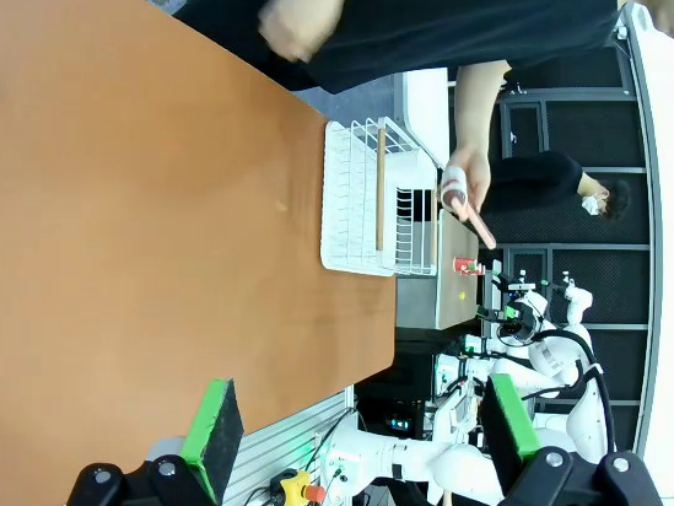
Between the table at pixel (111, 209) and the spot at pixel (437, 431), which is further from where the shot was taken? spot at pixel (437, 431)
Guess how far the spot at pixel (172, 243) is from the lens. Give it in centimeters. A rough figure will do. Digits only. 52
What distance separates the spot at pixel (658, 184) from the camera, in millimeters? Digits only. 3083
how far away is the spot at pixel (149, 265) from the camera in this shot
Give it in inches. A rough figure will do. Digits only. 19
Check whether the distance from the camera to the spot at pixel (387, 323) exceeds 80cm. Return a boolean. True
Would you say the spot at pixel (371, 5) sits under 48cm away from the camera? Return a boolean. False
